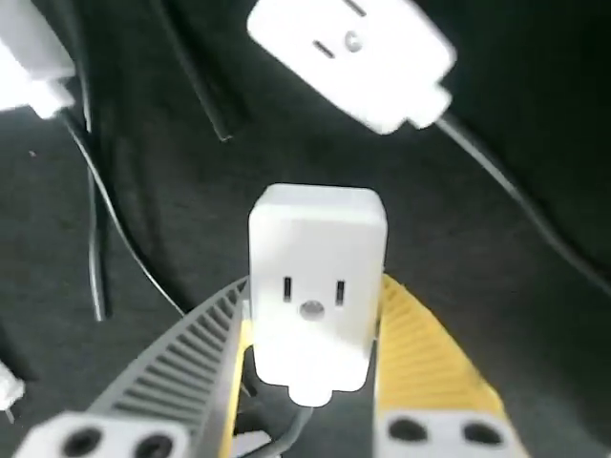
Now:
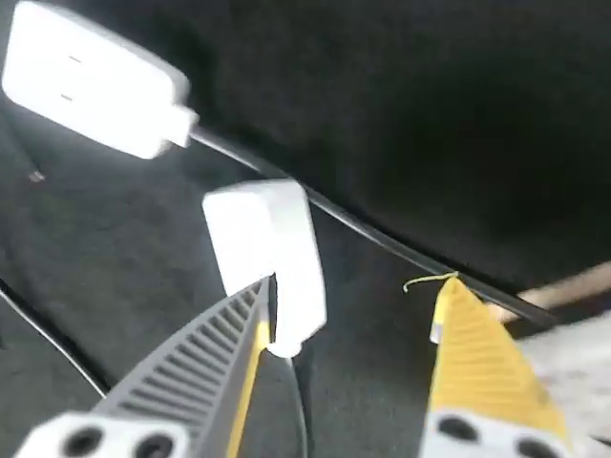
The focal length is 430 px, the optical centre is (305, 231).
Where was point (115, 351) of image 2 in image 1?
hidden
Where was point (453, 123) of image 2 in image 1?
out of view
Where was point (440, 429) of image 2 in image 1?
on the gripper
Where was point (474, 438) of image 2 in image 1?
on the gripper
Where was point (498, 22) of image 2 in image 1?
out of view
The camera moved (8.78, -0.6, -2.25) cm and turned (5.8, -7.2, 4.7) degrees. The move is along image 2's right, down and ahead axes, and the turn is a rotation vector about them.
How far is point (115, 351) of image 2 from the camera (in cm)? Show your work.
Match in image 1: hidden, so can't triangulate
Estimated depth ≈ 21.7 cm
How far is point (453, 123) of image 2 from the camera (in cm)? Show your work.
Match in image 1: out of view, so can't triangulate
Estimated depth ≈ 14.4 cm
